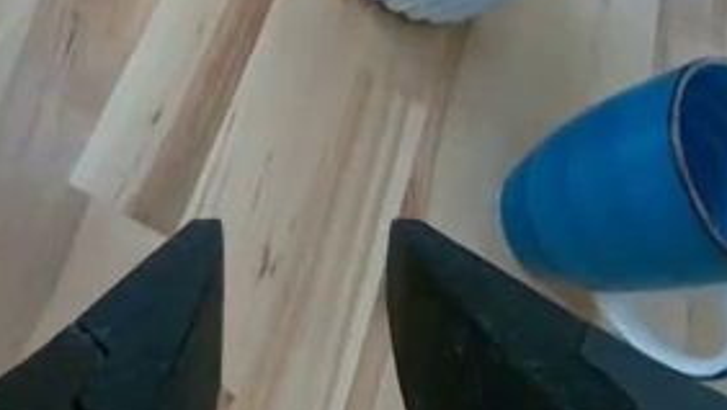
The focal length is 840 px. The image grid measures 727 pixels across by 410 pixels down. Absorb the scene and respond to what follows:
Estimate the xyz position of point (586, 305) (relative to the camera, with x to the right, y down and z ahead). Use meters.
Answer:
(0.101, 0.045, 0.415)

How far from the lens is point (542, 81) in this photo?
0.441 m

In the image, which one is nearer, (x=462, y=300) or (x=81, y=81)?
(x=462, y=300)

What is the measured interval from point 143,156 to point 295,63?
0.084m

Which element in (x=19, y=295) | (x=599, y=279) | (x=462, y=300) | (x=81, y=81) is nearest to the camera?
(x=462, y=300)

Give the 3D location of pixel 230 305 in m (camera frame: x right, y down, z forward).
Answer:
(-0.050, 0.037, 0.311)

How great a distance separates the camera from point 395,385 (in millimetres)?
346

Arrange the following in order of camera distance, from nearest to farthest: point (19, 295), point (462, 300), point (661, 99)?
point (462, 300) < point (19, 295) < point (661, 99)

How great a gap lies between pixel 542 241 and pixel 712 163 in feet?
0.266

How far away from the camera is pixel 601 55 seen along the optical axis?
0.475m

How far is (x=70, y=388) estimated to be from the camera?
63 millimetres

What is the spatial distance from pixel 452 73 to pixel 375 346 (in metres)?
0.139

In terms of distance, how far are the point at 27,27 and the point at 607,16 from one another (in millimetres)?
329

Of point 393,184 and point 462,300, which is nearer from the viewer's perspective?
point 462,300

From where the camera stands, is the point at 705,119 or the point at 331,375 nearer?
the point at 331,375

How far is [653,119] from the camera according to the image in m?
0.324

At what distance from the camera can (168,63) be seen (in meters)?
0.318

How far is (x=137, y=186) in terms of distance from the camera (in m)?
0.300

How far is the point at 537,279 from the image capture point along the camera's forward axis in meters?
0.405

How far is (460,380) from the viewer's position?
84mm

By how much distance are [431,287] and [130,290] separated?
0.031 meters

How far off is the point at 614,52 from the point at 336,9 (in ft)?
0.608

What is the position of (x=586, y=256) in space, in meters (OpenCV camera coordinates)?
(0.088, 0.020, 0.359)
